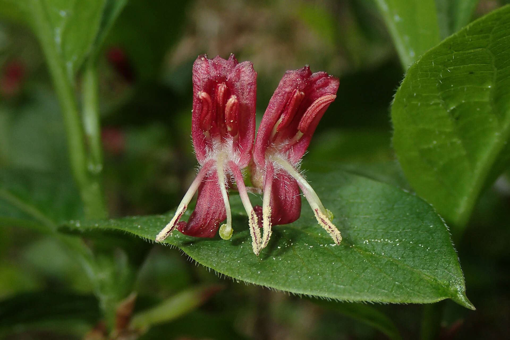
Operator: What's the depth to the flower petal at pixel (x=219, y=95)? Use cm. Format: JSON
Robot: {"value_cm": 4.1}
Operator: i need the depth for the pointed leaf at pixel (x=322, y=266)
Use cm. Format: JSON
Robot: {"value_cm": 3.7}
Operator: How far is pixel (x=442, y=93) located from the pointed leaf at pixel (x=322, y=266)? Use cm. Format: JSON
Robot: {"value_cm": 1.4}
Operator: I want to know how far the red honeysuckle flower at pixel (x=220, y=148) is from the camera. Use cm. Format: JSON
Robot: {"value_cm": 4.4}
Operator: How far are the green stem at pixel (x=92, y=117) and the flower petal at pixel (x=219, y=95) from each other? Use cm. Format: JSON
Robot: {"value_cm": 1.9}
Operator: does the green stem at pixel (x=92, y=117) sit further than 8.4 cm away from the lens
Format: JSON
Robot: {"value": false}
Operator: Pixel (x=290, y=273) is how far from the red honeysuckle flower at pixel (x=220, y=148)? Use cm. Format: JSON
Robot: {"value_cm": 1.1}
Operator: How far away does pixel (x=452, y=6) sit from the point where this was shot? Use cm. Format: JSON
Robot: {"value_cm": 5.2}
